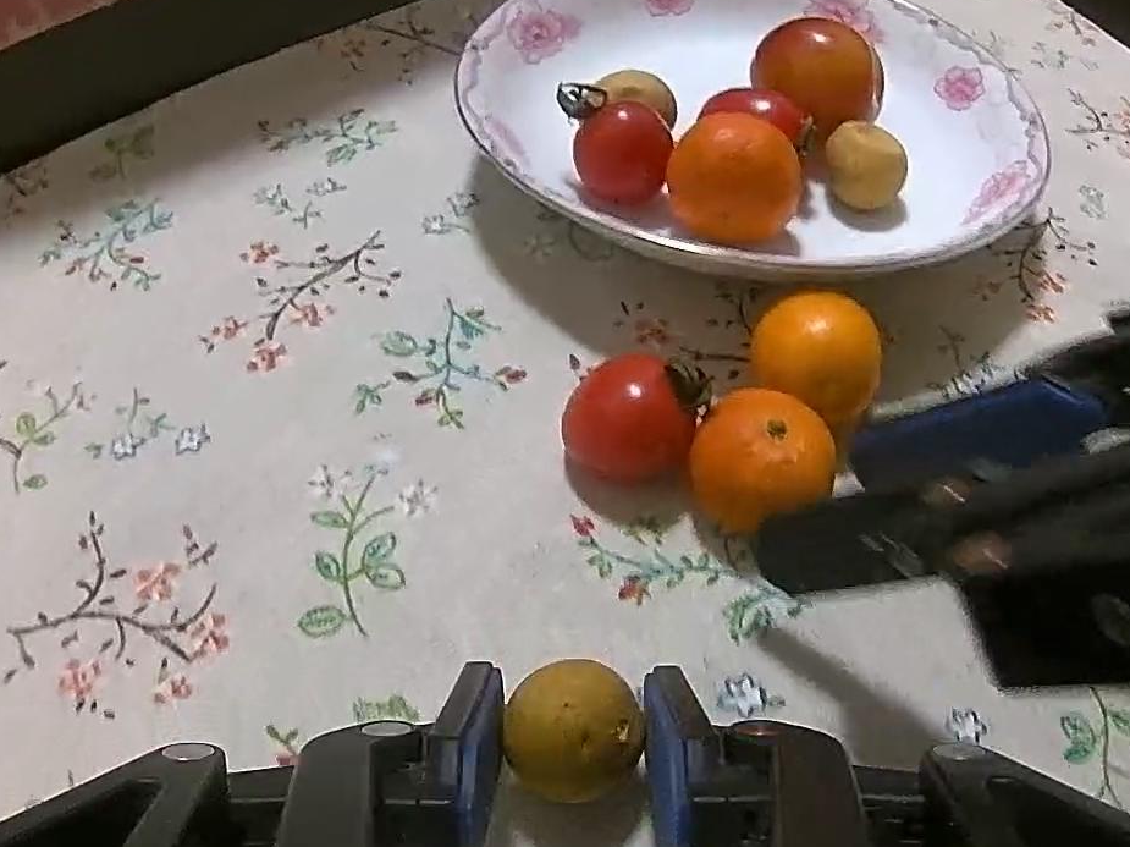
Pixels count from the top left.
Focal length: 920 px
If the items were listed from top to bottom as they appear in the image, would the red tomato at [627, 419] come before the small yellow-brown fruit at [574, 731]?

yes

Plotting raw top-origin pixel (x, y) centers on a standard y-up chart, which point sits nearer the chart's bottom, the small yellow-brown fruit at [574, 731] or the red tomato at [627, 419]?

the red tomato

